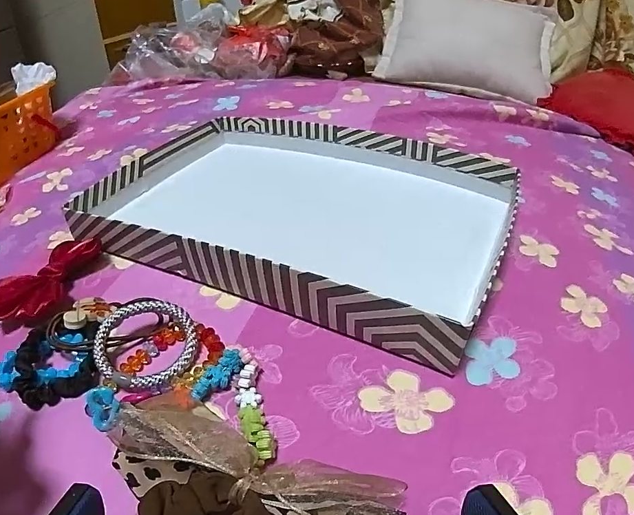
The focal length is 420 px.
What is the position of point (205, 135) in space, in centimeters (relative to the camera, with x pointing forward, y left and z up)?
(46.0, 12.1, 14.4)

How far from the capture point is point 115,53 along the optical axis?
134.2 cm

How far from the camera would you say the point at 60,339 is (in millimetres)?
226

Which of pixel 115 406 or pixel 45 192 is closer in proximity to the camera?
pixel 115 406

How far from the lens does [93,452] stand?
0.568ft

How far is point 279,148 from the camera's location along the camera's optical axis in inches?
18.08

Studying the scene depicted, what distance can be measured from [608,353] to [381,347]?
154 mm

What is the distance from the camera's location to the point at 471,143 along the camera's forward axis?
0.50 m

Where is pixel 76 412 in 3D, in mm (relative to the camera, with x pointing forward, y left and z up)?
(193, 132, -79)

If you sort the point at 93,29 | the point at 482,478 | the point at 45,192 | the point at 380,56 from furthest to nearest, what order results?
the point at 93,29, the point at 380,56, the point at 45,192, the point at 482,478

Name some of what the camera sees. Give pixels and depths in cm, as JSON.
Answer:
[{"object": "bed", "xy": [583, 430], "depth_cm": 17.9}, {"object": "striped tray", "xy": [328, 299], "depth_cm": 22.1}]

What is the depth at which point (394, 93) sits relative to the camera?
65.8 cm

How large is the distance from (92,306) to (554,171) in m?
0.50

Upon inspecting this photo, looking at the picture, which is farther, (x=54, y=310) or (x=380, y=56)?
(x=380, y=56)

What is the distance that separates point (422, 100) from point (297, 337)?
0.50 meters

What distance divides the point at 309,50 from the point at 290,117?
469 mm

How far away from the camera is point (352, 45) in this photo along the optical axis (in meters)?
0.92

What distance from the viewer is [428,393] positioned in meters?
0.20
